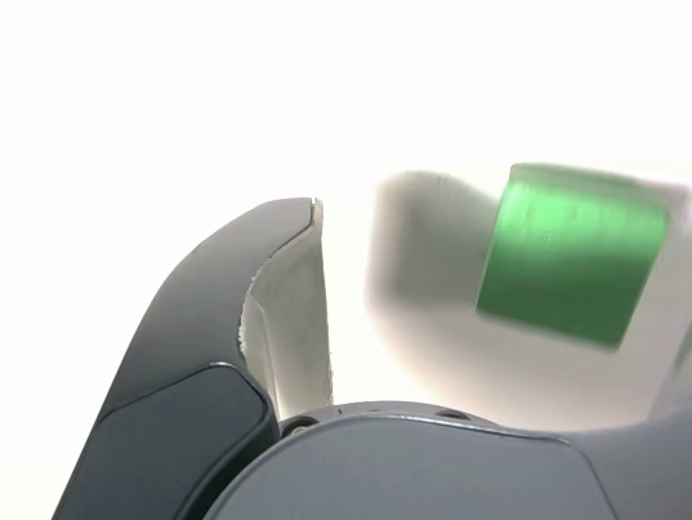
Estimate depth: the point at (170,412). (Unit: cm) Round it. Format: JSON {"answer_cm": 7}
whats closer to the camera the point at (228,271) or the point at (317,494)
Format: JSON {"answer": "point at (317,494)"}
Which is nearer to the camera, would you say: the point at (232,358) or the point at (463,511)? Format: JSON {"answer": "point at (463,511)"}
What's the distance from my viewpoint to the point at (217,463) in cm? Round it. Format: JSON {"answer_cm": 6}
Depth reading at the point at (146,352) in cm? Round it. Format: JSON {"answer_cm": 8}
